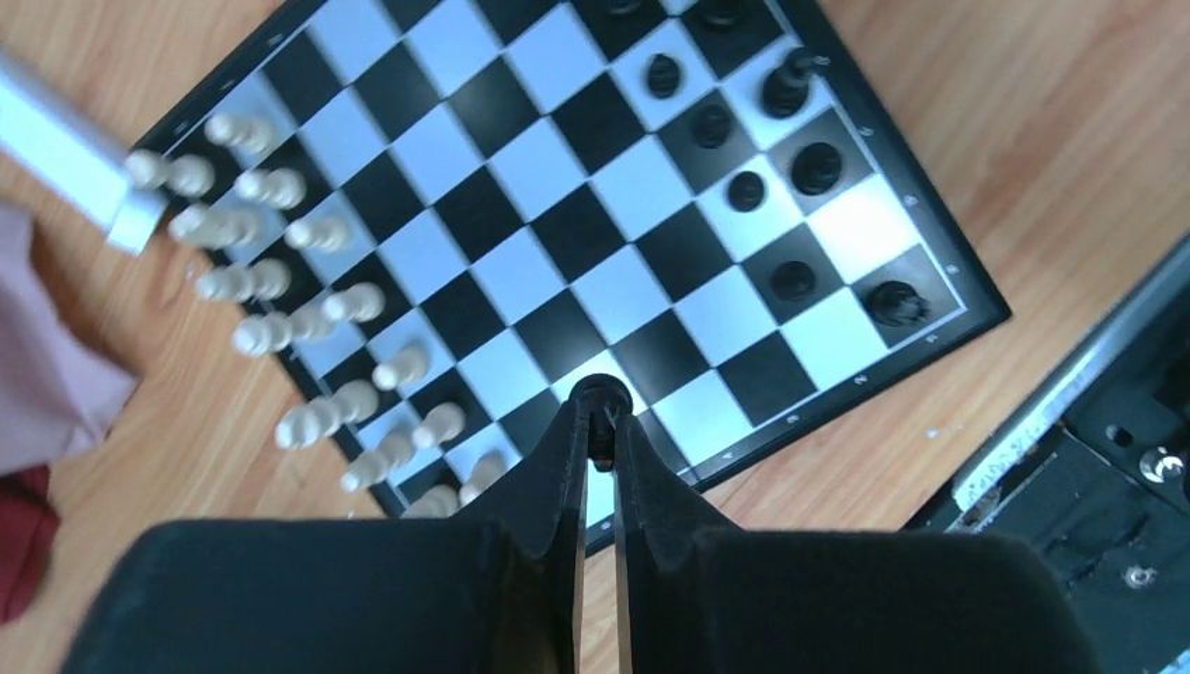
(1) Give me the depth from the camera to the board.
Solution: 25.8 centimeters.
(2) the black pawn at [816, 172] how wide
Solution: 2.0 centimeters.
